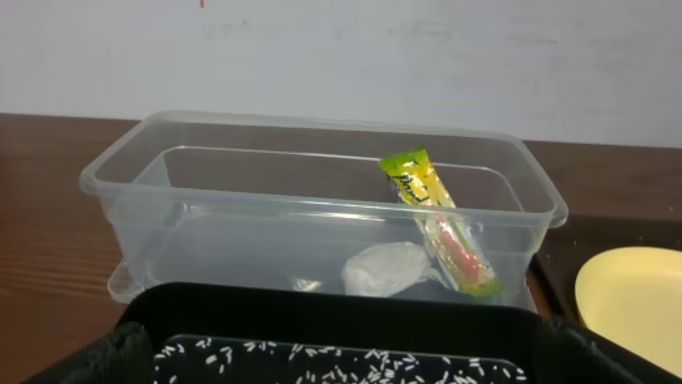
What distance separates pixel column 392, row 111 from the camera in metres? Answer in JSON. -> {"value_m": 0.599}
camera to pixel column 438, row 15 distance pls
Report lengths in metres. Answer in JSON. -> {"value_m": 0.531}
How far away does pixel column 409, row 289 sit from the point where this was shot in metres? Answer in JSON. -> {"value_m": 0.309}
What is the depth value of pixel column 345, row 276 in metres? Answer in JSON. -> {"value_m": 0.312}
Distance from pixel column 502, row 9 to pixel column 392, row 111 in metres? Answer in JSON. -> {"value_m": 0.186}
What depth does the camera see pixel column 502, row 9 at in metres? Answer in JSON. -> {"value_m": 0.524}
